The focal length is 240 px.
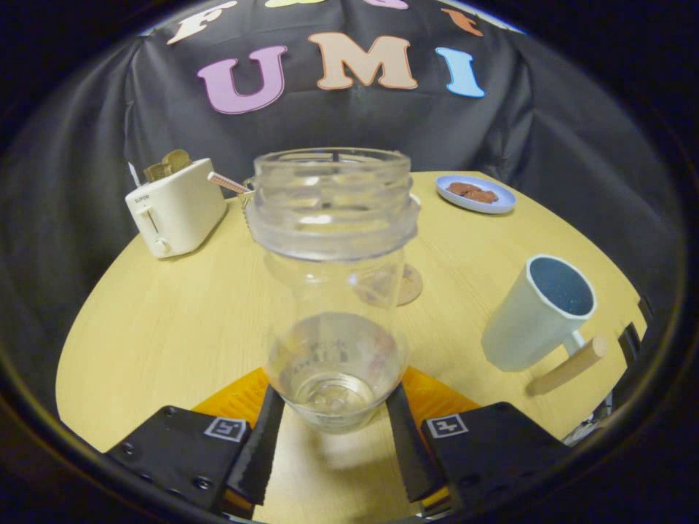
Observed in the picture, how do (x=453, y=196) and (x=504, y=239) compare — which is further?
(x=453, y=196)

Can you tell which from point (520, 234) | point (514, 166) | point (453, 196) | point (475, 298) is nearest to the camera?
point (475, 298)

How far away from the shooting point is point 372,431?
0.141m

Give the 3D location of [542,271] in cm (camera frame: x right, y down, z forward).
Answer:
(19.1, 0.8, 17.8)

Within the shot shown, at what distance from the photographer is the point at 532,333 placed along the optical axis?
14.0cm

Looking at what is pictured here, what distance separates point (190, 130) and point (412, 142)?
28.89 inches

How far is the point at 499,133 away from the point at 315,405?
112.9cm

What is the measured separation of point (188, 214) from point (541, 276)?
1.629 feet

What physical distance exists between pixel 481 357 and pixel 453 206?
1.292 feet

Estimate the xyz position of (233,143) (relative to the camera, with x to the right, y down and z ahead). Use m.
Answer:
(-0.352, -0.426, 0.589)

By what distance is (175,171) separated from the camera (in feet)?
1.066

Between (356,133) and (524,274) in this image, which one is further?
(356,133)

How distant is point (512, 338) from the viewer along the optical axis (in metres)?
0.158

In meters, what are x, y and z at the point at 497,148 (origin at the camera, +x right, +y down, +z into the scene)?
(0.623, -0.548, 0.744)

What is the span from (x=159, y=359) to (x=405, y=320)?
27.9 centimetres

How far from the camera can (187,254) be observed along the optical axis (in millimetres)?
363

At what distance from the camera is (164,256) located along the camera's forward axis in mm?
343

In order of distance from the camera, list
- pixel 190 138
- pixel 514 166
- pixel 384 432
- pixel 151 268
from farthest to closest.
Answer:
pixel 514 166, pixel 190 138, pixel 151 268, pixel 384 432

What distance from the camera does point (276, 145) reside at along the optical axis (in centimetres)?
62.9

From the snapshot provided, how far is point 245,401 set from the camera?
0.086 metres

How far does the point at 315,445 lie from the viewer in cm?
13.0

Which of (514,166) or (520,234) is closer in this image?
(520,234)

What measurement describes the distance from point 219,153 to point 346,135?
40.6 cm
